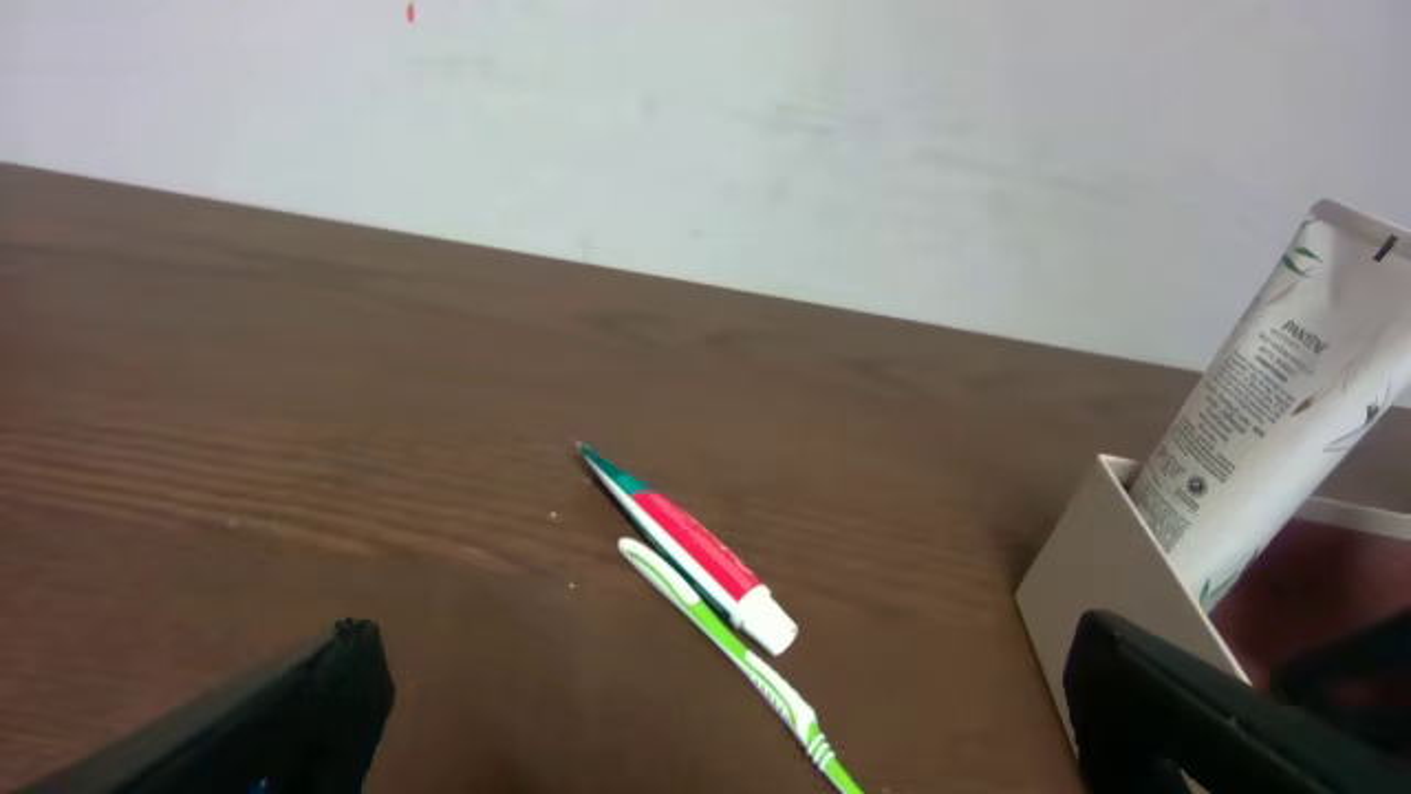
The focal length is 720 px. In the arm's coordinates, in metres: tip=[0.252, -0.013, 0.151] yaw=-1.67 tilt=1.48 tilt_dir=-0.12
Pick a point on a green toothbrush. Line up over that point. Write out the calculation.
Green toothbrush: pixel (790, 706)
Going straight down, the gripper lands: below the image
Offset right in the image ≈ 0.067 m
Offset up in the image ≈ 0.109 m
Image right, in the arm's axes = (cos(yaw), sin(yaw)) = (cos(-1.67), sin(-1.67)) = (-0.099, -0.995)
Image up, in the arm's axes = (-sin(yaw), cos(yaw)) = (0.995, -0.099)
Move = offset right · image right + offset up · image up = 0.067 · (-0.099, -0.995) + 0.109 · (0.995, -0.099) = (0.102, -0.077) m
New position = tip + move = (0.252, -0.013) + (0.102, -0.077) = (0.354, -0.090) m
Distance to move = √(0.102² + (-0.077)²) = 0.128 m
Lined up already (within 0.02 m)? 0.128 ≥ 0.02, so no
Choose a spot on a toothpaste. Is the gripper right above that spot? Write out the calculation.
Toothpaste: pixel (728, 583)
Going straight down, the gripper lands: below the image
Offset right in the image ≈ 0.040 m
Offset up in the image ≈ 0.159 m
Image right, in the arm's axes = (cos(yaw), sin(yaw)) = (cos(-1.67), sin(-1.67)) = (-0.099, -0.995)
Image up, in the arm's axes = (-sin(yaw), cos(yaw)) = (0.995, -0.099)
Move = offset right · image right + offset up · image up = 0.040 · (-0.099, -0.995) + 0.159 · (0.995, -0.099) = (0.154, -0.056) m
New position = tip + move = (0.252, -0.013) + (0.154, -0.056) = (0.406, -0.069) m
Distance to move = √(0.154² + (-0.056)²) = 0.164 m
Lined up (within 0.02 m)? 0.164 ≥ 0.02, so no
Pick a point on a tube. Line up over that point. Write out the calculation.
Tube: pixel (1295, 393)
Going straight down, the gripper lands: below the image
Offset right in the image ≈ 0.212 m
Offset up in the image ≈ 0.150 m
Image right, in the arm's axes = (cos(yaw), sin(yaw)) = (cos(-1.67), sin(-1.67)) = (-0.099, -0.995)
Image up, in the arm's axes = (-sin(yaw), cos(yaw)) = (0.995, -0.099)
Move = offset right · image right + offset up · image up = 0.212 · (-0.099, -0.995) + 0.150 · (0.995, -0.099) = (0.128, -0.226) m
New position = tip + move = (0.252, -0.013) + (0.128, -0.226) = (0.380, -0.239) m
Distance to move = √(0.128² + (-0.226)²) = 0.260 m
Lined up already (within 0.02 m)? 0.260 ≥ 0.02, so no
